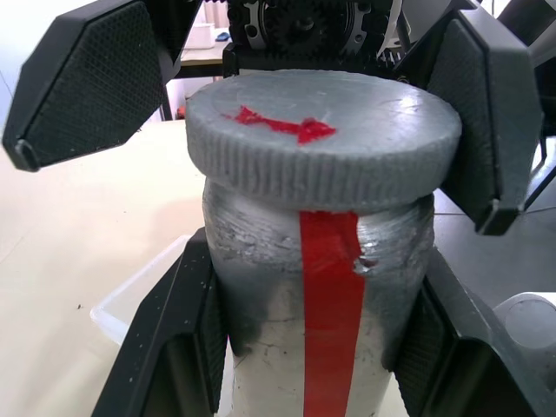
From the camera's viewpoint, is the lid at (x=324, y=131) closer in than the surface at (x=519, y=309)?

yes

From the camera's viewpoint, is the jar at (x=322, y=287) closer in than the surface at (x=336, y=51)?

yes

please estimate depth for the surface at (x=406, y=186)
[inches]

approximately 2.1 in

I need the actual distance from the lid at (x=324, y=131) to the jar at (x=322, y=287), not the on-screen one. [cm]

approximately 2.6 cm

